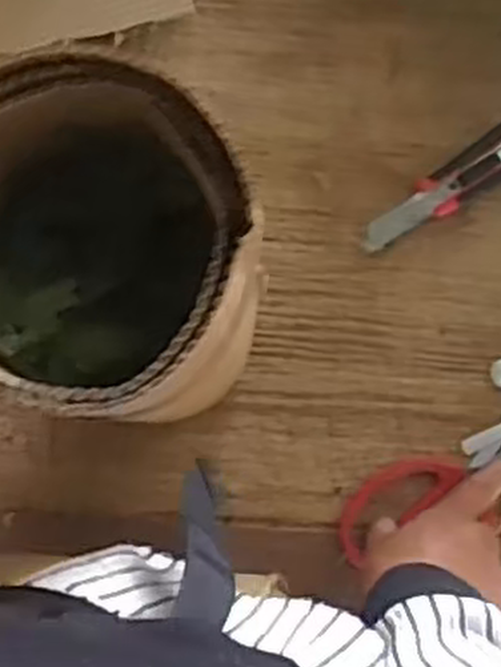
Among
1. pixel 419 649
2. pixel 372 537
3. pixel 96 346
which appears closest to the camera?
pixel 96 346

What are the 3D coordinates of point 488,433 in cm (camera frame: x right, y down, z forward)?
(17.0, 7.1, 68.8)

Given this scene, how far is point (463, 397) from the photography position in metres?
0.692

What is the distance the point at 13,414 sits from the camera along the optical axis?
2.297 ft

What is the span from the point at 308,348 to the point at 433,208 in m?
0.135

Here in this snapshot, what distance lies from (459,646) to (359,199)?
1.040 feet

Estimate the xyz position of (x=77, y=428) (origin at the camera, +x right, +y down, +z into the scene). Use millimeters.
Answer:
(-123, 67, 700)

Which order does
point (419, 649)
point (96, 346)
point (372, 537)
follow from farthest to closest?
point (372, 537)
point (419, 649)
point (96, 346)

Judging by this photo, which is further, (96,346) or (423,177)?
(423,177)

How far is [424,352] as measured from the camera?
68.7cm

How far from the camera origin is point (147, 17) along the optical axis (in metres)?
0.686

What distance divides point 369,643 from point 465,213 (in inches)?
13.26

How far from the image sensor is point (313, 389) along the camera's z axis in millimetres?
691

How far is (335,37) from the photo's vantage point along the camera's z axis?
0.707 meters

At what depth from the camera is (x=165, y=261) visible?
1.424ft

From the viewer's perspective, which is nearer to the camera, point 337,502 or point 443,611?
point 443,611

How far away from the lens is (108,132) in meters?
0.429

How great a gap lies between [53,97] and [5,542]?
1.340 feet

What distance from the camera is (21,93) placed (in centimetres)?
37.2

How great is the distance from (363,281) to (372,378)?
0.070 m

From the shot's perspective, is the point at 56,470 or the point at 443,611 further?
the point at 56,470

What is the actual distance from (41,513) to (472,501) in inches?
11.80

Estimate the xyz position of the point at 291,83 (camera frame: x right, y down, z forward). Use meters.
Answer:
(0.030, -0.183, 0.700)
